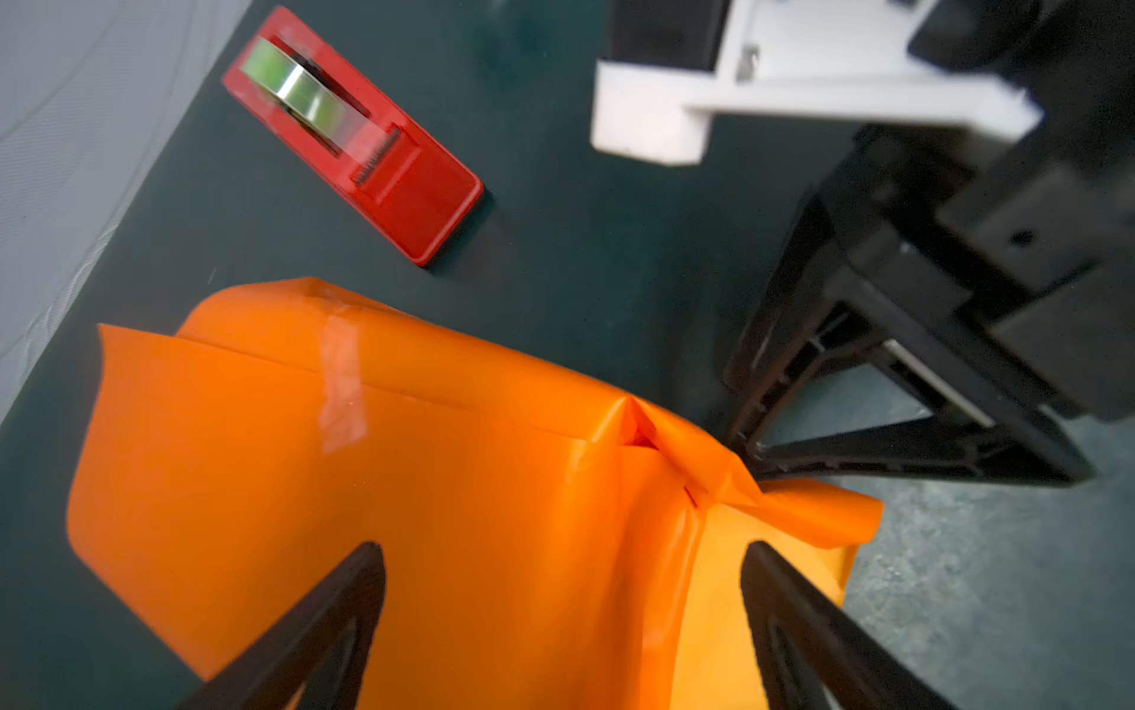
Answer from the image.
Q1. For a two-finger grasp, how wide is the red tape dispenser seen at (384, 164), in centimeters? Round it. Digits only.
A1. 5

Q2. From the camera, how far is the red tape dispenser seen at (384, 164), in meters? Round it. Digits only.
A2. 0.19

